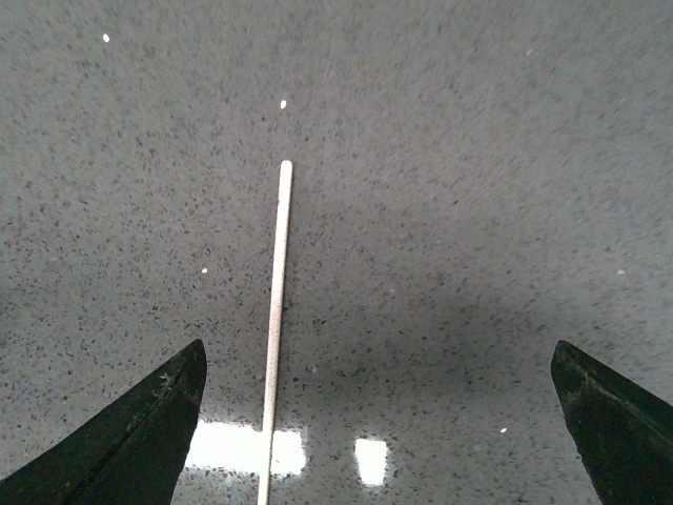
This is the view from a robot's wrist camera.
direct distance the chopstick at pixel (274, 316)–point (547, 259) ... 17 centimetres
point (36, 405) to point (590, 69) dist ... 40 centimetres
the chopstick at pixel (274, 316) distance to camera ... 24 centimetres
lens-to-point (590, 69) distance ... 29 centimetres
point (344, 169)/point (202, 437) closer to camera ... point (202, 437)
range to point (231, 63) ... 28 centimetres
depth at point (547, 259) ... 25 centimetres
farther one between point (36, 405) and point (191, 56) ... point (191, 56)
